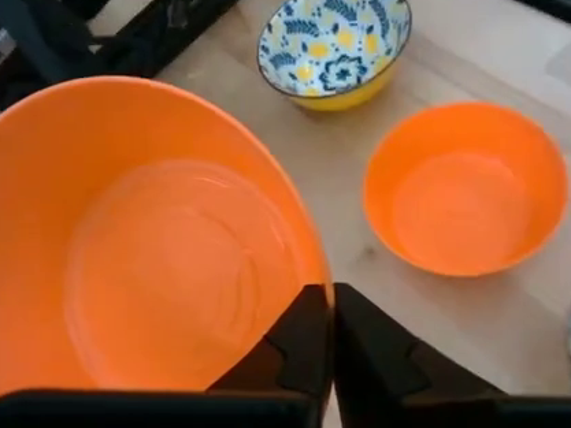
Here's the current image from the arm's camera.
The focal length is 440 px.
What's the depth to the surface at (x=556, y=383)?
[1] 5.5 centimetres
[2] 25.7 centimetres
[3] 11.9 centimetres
2
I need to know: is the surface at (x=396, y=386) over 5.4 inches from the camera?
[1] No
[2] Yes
1
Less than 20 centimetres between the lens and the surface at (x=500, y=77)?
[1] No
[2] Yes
1
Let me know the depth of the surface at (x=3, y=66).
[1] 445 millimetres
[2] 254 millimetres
2
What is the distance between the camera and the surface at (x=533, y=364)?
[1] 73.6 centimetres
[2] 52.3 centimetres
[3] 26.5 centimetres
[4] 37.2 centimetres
3
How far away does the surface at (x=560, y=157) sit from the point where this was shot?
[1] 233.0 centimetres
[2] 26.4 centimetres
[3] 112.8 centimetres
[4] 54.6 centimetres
2
